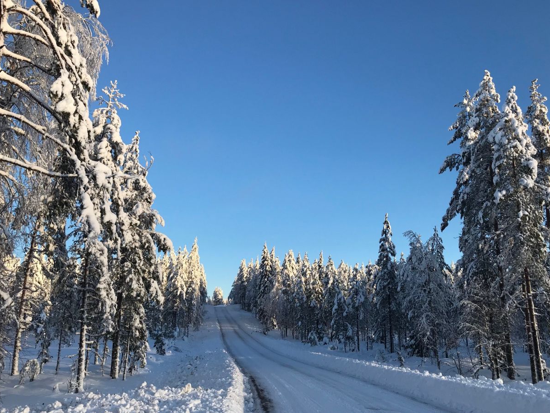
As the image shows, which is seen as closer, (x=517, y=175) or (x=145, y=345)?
(x=517, y=175)

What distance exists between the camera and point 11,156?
780 cm

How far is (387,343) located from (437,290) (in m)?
27.8

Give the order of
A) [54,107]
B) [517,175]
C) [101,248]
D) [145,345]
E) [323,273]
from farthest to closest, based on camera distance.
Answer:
[323,273] → [145,345] → [517,175] → [101,248] → [54,107]

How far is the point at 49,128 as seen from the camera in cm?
764

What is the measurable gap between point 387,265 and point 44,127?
38219 millimetres

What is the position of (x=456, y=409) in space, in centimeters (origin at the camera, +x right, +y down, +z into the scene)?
(551, 615, 1056)

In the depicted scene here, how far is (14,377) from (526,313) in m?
29.3

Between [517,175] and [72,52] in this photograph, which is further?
[517,175]

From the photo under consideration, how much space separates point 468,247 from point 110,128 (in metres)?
22.2

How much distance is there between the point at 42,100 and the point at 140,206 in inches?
569

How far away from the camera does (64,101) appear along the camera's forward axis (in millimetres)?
5913

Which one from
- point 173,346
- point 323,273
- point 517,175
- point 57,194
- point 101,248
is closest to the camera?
point 57,194

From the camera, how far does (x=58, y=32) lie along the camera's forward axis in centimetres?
645

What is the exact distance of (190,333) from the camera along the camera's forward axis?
7291 centimetres

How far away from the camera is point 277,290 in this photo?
239ft

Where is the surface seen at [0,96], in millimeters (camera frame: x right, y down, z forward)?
(-4928, -1968, 6312)

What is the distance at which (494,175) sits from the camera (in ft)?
63.6

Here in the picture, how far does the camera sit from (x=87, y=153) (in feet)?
23.0

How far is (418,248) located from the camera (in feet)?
107

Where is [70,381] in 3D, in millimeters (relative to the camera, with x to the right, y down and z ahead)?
(-10164, 8686, 17485)

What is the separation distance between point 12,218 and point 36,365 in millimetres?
16711

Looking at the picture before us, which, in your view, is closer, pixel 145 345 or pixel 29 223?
pixel 29 223
